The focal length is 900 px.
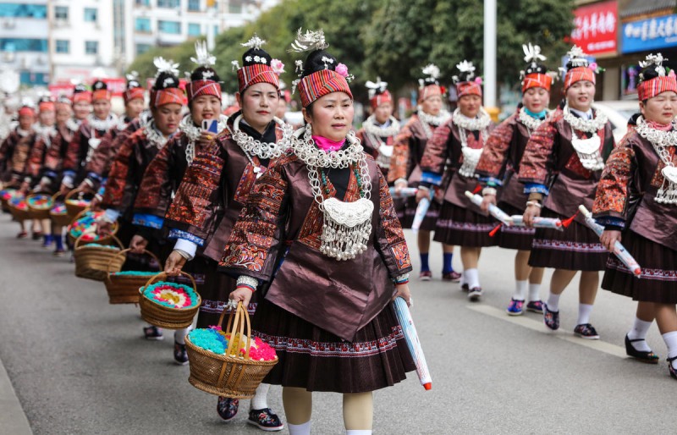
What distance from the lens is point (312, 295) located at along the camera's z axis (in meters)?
4.05

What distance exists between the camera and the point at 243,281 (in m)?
4.04

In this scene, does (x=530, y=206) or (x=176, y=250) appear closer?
(x=176, y=250)

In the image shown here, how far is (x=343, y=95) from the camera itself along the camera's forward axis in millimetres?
4117

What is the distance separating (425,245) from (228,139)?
5.33 m

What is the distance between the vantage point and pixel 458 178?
368 inches

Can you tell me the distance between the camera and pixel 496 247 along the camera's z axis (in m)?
13.1

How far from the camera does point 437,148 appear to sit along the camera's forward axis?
929cm

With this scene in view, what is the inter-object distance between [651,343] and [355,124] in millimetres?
34059

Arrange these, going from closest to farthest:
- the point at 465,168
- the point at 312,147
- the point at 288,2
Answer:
the point at 312,147
the point at 465,168
the point at 288,2

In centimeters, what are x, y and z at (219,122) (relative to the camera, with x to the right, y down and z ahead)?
(-82, -66, 623)

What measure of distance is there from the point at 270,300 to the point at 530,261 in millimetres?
3810

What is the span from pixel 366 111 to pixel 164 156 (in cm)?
2698

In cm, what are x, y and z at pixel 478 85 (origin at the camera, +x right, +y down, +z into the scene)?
(145, -137, 934)

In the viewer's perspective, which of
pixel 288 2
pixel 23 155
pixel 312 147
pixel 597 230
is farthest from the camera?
pixel 288 2

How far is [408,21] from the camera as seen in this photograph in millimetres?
23859

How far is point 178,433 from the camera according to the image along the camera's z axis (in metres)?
5.22

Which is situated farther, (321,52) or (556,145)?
(556,145)

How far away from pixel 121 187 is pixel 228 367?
392 centimetres

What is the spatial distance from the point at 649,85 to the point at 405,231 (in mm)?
9002

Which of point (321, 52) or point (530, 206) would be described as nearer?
point (321, 52)

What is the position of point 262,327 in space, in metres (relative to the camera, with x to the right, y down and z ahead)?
(-0.35, 0.51, 4.14)

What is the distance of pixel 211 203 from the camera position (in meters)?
5.31
